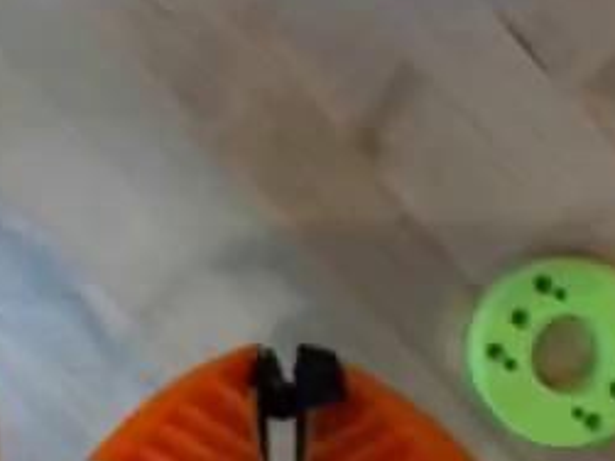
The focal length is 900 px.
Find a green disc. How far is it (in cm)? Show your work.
Location: (577, 413)
Endpoints: (563, 258), (563, 445)
Apparent span = 445 - 258 = 187 px
Real span ≈ 8.9 cm
Distance = focal length × real span / apparent span = 900 × 8.9 / 187 = 42.8 cm
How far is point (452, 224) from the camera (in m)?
0.436
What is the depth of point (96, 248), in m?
0.434
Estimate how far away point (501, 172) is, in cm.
43.3
